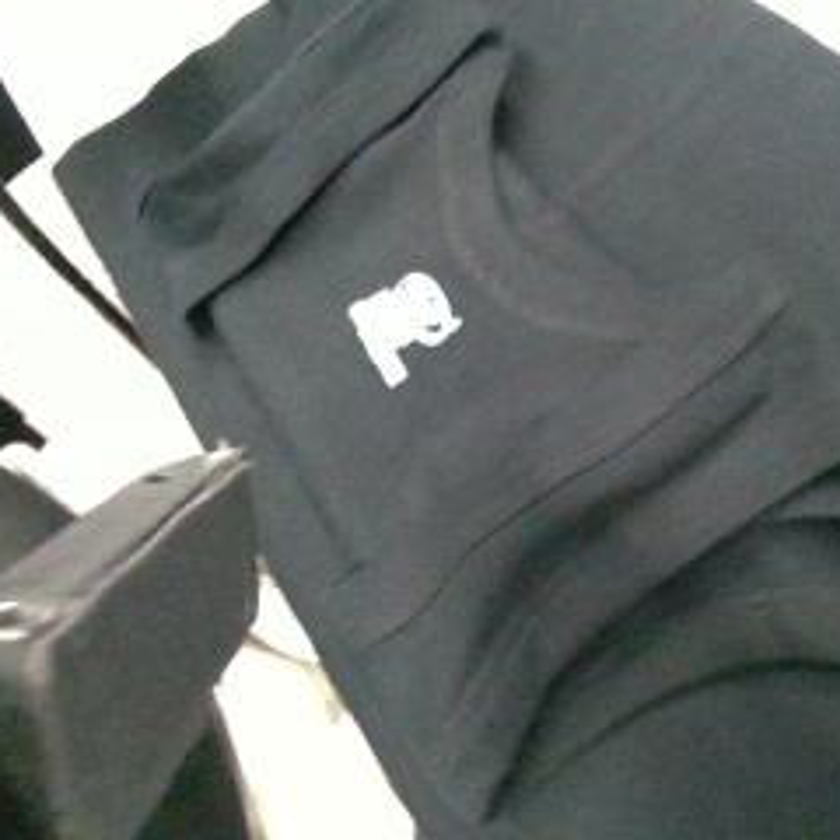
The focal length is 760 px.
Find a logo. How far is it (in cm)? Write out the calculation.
Pixel: (400, 327)
Endpoints: (364, 350), (450, 302)
Size in pixels = √((450 - 364)² + (350 - 302)²) = 98 px
Real size ≈ 2.6 cm
Distance from the camera = focal length × real size / size in pixels = 760 × 2.6 / 98 = 20.2 cm
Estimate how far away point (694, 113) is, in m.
0.22
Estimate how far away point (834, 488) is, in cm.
15.3
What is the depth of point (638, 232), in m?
0.21
